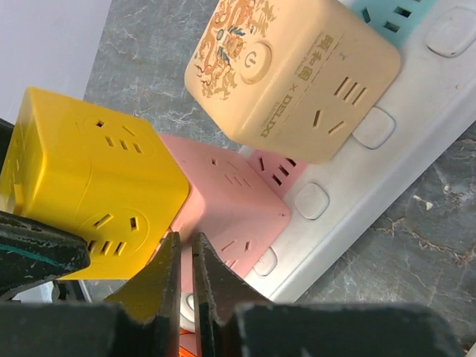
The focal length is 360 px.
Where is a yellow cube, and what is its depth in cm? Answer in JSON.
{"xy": [92, 179], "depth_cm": 12.3}
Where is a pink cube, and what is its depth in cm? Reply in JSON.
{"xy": [233, 209], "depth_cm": 15.3}
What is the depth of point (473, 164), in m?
0.146
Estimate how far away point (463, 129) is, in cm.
13.3
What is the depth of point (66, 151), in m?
0.122
